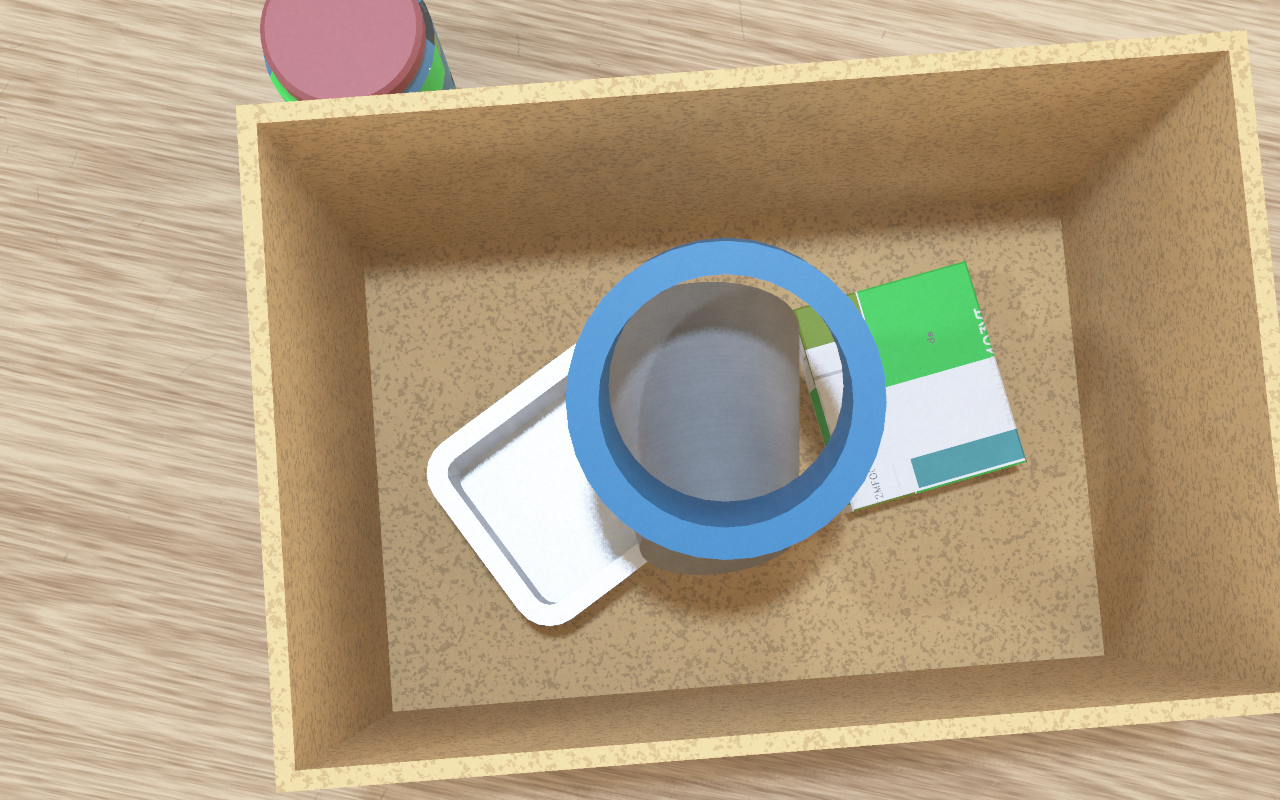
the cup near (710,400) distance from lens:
61.3 centimetres
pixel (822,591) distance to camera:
74.5 centimetres
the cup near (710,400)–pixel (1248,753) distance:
29.5 centimetres
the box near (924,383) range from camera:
72.4 centimetres
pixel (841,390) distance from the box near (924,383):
3.3 centimetres
